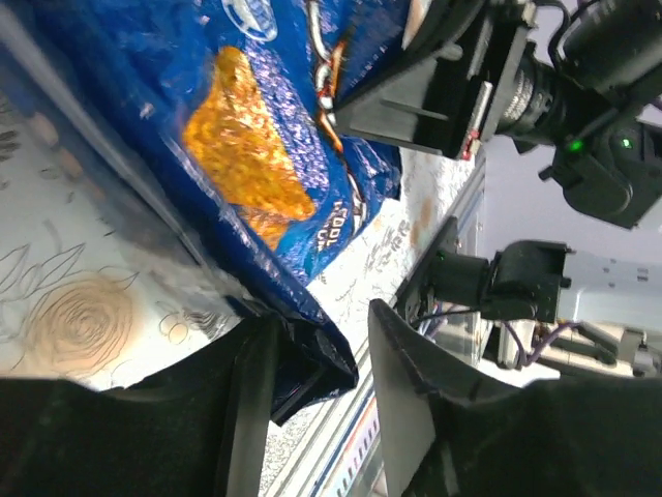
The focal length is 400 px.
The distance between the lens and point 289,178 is seven inches.
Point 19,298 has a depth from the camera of five inches.
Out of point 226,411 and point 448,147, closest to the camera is point 226,411.
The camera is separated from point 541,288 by sixteen inches.
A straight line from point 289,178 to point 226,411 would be five inches long.
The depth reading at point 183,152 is five inches.
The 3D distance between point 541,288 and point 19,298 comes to sixteen inches.
